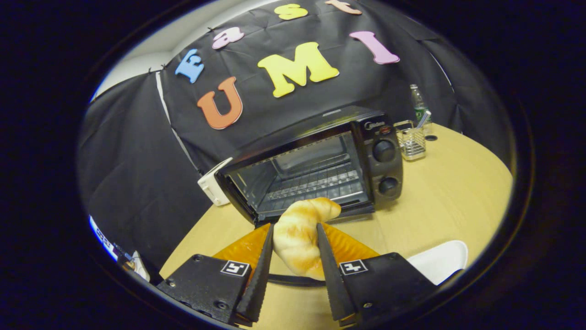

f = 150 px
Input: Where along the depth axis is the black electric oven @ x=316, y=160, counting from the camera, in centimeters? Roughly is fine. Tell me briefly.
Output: 48 cm, roughly.
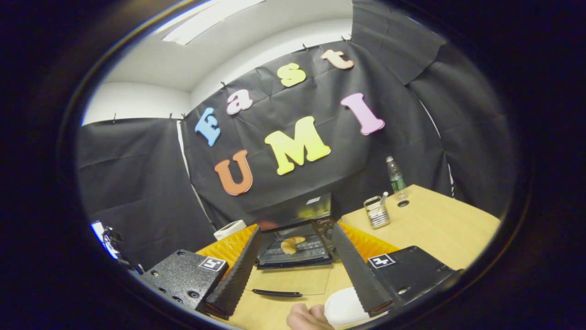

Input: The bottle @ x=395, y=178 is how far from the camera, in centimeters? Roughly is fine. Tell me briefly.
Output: Around 52 cm.
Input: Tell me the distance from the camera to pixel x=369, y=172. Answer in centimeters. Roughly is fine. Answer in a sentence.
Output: I'd estimate 77 cm.
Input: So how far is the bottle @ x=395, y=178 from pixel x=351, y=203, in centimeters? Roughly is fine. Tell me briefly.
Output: Looks like 34 cm.
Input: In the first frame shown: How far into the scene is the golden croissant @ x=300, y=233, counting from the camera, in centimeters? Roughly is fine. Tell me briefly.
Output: 11 cm.
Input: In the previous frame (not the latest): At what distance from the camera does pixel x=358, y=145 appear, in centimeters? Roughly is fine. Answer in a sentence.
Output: It's 21 cm away.
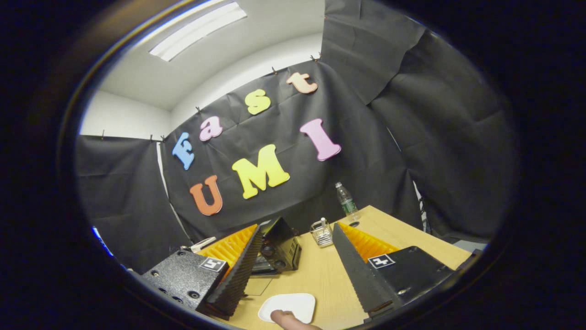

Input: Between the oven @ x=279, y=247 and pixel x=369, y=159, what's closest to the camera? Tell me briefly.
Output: The oven @ x=279, y=247, by the look of it.
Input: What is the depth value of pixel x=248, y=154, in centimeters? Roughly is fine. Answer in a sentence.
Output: The camera is 102 cm from pixel x=248, y=154.
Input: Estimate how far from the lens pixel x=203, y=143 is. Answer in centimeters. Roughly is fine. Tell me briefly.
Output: Close to 105 cm.
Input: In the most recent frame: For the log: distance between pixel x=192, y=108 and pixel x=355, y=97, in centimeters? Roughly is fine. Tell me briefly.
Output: ~169 cm
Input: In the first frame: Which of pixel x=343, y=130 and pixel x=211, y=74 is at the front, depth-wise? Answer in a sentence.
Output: The closer one is pixel x=343, y=130.
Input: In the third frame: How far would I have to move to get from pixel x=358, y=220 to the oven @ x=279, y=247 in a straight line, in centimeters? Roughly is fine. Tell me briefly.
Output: Around 40 cm.
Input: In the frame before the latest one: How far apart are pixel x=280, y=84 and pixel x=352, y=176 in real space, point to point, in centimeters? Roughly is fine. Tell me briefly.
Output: Around 89 cm, point to point.
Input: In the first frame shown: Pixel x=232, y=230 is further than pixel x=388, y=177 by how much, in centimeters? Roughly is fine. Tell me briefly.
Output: Around 16 cm deeper.
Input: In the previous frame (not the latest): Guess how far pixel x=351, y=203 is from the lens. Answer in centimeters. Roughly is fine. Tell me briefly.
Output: Roughly 79 cm.
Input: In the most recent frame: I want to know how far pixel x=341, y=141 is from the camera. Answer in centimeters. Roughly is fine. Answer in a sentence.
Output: It's roughly 92 cm from the lens.
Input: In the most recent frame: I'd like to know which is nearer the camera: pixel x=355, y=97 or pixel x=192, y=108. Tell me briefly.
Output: Pixel x=355, y=97, it seems.
